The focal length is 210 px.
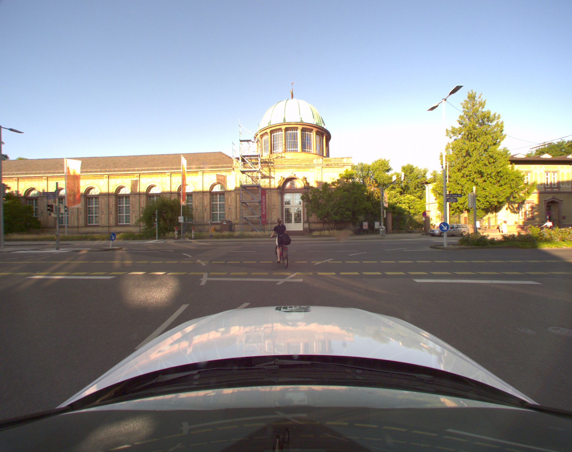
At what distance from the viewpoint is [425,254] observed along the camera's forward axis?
10175mm

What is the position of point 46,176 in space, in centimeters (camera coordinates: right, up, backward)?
(-3734, 721, -3277)

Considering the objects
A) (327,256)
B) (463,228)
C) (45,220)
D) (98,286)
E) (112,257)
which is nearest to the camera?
(98,286)

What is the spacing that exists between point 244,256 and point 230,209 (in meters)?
21.6

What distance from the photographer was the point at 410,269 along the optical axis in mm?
7059

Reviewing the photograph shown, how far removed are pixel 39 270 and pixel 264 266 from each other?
27.6 ft

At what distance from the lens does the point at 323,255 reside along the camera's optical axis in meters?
10.5

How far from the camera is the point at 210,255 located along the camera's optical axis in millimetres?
11289

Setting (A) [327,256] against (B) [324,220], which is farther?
(B) [324,220]

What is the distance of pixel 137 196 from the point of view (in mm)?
31766

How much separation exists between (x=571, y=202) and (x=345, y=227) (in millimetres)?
34118

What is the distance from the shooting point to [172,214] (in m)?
27.1

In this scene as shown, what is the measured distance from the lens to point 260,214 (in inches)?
1128

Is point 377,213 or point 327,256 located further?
point 377,213

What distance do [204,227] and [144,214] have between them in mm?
7460

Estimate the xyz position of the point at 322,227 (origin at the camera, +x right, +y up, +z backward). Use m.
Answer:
(4.53, -0.42, -29.46)

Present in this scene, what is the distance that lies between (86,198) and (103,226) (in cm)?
540

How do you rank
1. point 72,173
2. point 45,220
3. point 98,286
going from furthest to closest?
1. point 45,220
2. point 72,173
3. point 98,286

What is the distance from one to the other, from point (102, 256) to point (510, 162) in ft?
143

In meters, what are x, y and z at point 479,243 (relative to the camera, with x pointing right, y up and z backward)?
(10.68, -1.07, -12.08)

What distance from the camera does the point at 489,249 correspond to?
1149 centimetres

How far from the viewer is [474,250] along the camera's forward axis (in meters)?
11.2

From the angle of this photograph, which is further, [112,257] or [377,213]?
[377,213]
